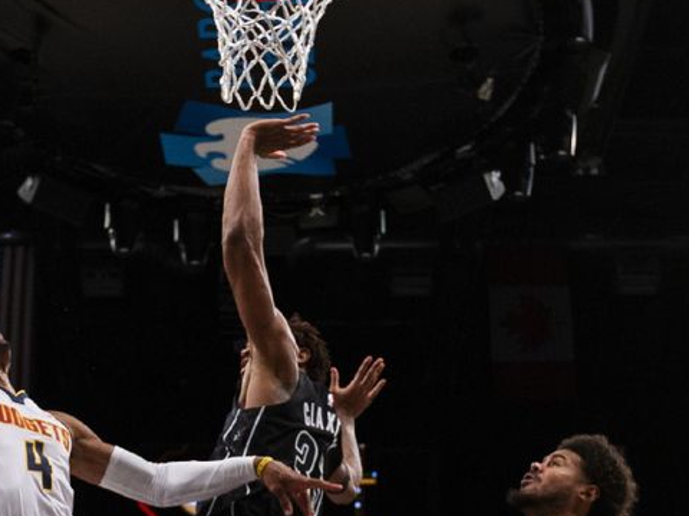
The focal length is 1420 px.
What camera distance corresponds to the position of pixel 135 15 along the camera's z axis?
7206mm

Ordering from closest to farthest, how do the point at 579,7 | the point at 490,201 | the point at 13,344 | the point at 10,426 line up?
1. the point at 10,426
2. the point at 579,7
3. the point at 490,201
4. the point at 13,344

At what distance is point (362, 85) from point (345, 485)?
3.72 m

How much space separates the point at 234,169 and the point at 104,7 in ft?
11.1

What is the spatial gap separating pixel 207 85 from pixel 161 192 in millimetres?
1358

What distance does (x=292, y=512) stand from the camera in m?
3.71

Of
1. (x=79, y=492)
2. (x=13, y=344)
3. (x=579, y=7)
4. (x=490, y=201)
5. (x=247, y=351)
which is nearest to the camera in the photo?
(x=247, y=351)

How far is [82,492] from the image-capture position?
1269 cm

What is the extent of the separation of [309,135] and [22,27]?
3471 millimetres

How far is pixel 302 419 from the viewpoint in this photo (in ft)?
13.5

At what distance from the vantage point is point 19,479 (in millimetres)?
3484

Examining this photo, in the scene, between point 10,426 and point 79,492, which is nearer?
point 10,426

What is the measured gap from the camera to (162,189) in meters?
8.93

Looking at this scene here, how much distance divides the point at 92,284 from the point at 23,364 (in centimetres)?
217

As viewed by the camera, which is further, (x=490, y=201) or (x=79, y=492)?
(x=79, y=492)

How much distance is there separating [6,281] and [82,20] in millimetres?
3701

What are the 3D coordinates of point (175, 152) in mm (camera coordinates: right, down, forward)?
(-1004, -629, 8413)

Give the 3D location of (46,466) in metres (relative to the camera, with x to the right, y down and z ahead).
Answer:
(-0.76, 0.53, 3.59)

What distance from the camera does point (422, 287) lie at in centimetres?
1230

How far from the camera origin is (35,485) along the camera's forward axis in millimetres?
3515

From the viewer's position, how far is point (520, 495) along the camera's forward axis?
4.03m

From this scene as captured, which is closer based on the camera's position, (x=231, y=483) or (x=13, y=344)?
(x=231, y=483)

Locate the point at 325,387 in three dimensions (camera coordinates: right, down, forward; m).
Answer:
(-0.06, 0.41, 4.45)
